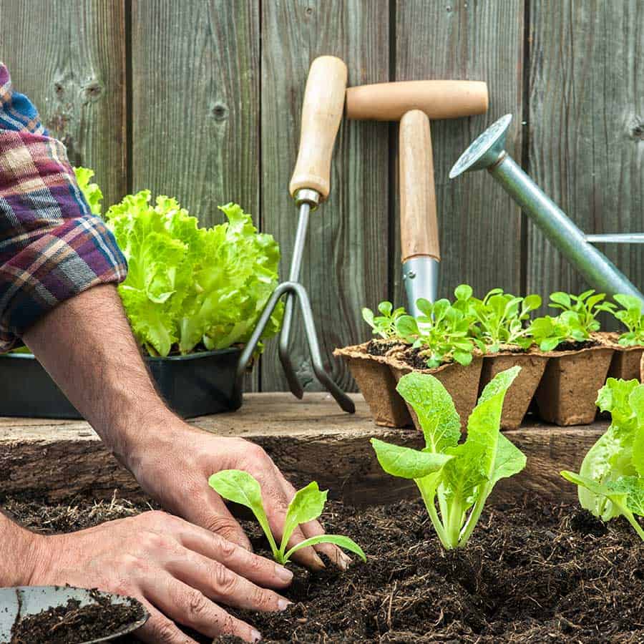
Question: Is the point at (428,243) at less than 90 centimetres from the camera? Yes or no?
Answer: no

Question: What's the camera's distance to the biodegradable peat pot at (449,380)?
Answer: 108 centimetres

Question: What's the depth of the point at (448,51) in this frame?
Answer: 137 centimetres

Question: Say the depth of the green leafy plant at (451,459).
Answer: 86 centimetres

